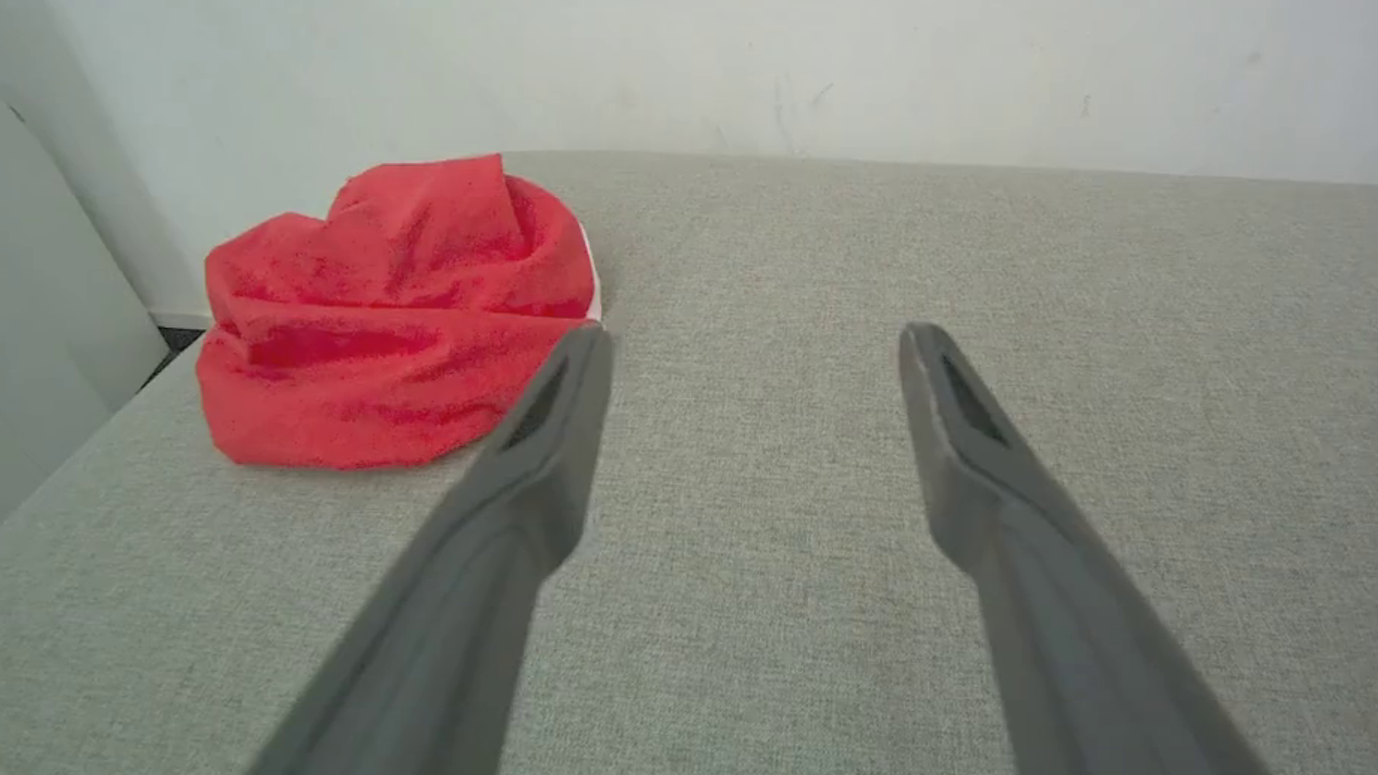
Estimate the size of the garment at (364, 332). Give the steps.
True size: about 17.4 cm
Edges: (204, 412), (579, 227)
Size in the image = sqrt((579 - 204)^2 + (412 - 227)^2) = 418 px
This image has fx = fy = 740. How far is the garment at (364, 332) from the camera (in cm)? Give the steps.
Distance from the camera = focal length * true size / size in the image = 740 * 17.4 / 418 = 30.8 cm
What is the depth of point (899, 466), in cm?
27.4
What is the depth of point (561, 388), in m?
0.090
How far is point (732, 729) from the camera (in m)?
0.212
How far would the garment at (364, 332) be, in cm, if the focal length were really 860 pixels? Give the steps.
Distance from the camera = focal length * true size / size in the image = 860 * 17.4 / 418 = 35.8 cm
